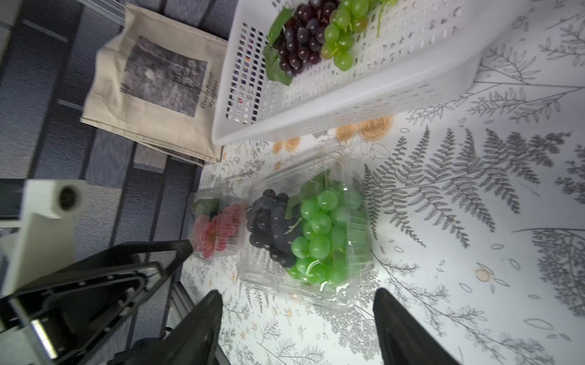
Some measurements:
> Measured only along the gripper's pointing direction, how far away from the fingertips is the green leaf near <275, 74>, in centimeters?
33.9 centimeters.
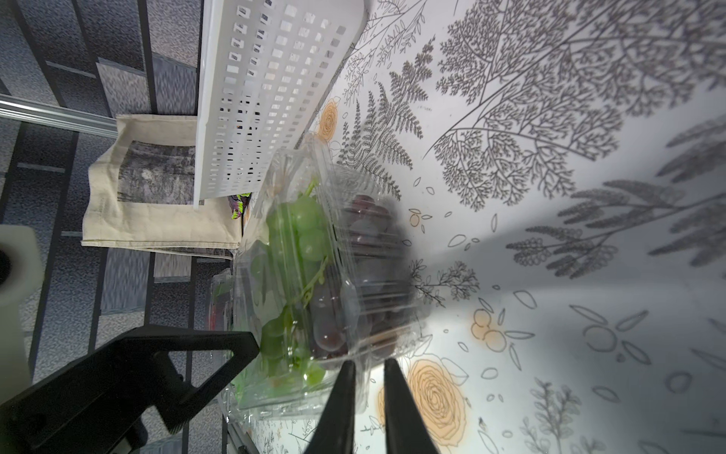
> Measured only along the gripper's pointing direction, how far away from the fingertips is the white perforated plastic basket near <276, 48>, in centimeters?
16.4 centimeters.
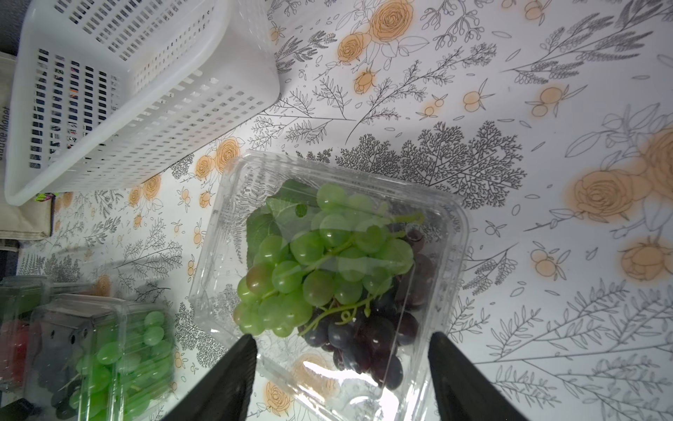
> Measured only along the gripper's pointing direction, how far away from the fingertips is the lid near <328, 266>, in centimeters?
4.9 centimeters.
